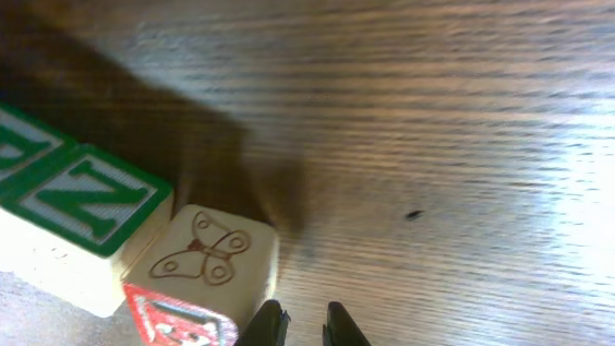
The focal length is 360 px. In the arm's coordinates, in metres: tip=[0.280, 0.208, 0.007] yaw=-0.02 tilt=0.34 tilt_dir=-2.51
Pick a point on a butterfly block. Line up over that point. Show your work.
Butterfly block: at (199, 283)
Where the gripper would land: (315, 272)
Gap right in the image ≈ -0.022 m
Gap up in the image ≈ 0.017 m, after correcting for the viewing angle (in raw pixels, the point is below the landing spot)
Image right, in the arm's axes = (cos(yaw), sin(yaw)) = (cos(-0.02), sin(-0.02)) = (1.000, -0.020)
Image up, in the arm's axes = (-sin(yaw), cos(yaw)) = (0.020, 1.000)
Move = gap right * image right + gap up * image up = -0.022 * (1.000, -0.020) + 0.017 * (0.020, 1.000) = (-0.022, 0.017) m
Goal = tip + move = (0.280, 0.208) + (-0.022, 0.017) = (0.258, 0.225) m
Length of the move = sqrt((-0.022)^2 + 0.017^2) = 0.028 m
Lined up to begin with (within 0.02 m)? 0.028 >= 0.02, so no
